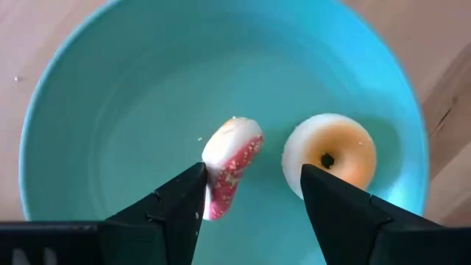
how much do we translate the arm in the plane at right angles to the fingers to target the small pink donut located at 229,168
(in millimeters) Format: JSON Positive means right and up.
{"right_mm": -13, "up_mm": 5}
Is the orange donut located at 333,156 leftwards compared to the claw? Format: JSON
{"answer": false}
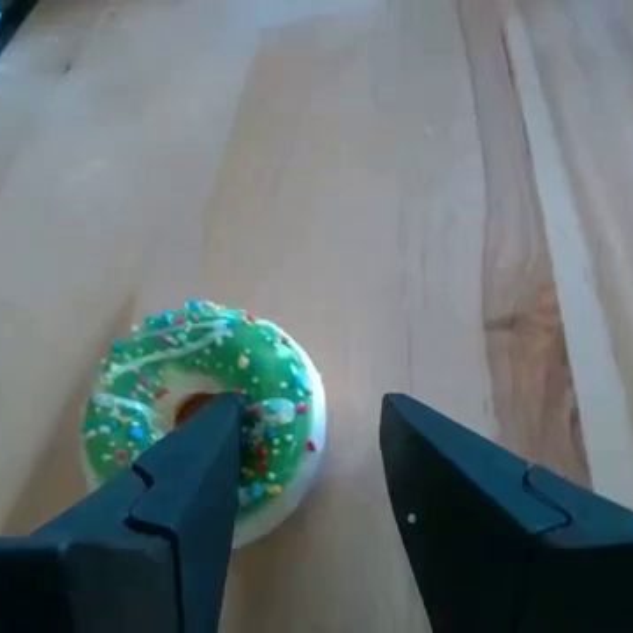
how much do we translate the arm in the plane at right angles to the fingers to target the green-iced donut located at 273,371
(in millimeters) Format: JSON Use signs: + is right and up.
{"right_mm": -9, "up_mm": 7}
